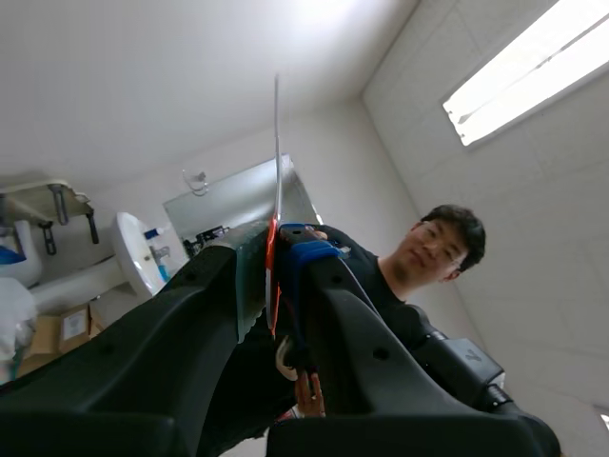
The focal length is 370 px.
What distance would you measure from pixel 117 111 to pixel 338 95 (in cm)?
143.0

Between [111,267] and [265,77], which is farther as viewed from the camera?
[111,267]

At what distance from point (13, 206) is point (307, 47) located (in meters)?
1.66

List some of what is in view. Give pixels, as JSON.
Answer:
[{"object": "thin pale strip", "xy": [277, 133]}]

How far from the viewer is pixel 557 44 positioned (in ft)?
4.21

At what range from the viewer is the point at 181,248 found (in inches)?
94.50

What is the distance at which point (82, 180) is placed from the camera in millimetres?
2068

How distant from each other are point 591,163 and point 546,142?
0.617 feet

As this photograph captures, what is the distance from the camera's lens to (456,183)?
212.5 centimetres

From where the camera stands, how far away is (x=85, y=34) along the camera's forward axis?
1.17m

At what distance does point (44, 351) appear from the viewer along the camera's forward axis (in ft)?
5.72

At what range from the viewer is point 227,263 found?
0.10 meters

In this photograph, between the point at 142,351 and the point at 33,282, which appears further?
the point at 33,282

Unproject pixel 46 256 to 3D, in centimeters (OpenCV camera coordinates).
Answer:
(-154.2, 17.7, 214.6)

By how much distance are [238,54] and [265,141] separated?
0.95 meters

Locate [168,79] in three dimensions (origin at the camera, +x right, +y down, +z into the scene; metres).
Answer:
(-0.604, -0.628, 1.581)

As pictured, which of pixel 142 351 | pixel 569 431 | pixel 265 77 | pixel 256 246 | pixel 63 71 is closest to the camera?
pixel 142 351

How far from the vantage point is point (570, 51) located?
1.25 m
